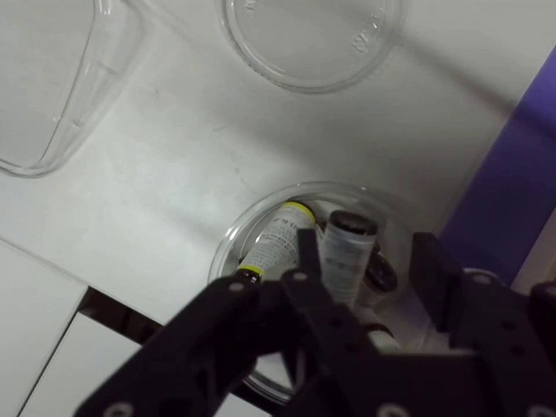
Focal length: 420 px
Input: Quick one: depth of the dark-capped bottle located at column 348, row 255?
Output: 19.8 cm
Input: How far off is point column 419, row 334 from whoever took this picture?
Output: 29.2 cm
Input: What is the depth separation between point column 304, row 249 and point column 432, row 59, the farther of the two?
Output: 13.3 cm
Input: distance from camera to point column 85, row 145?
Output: 28.3 cm
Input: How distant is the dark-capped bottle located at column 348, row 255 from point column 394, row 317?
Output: 11.8 cm
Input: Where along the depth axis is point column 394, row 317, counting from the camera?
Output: 29.1 cm
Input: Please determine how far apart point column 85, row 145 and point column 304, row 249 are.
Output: 19.9 cm
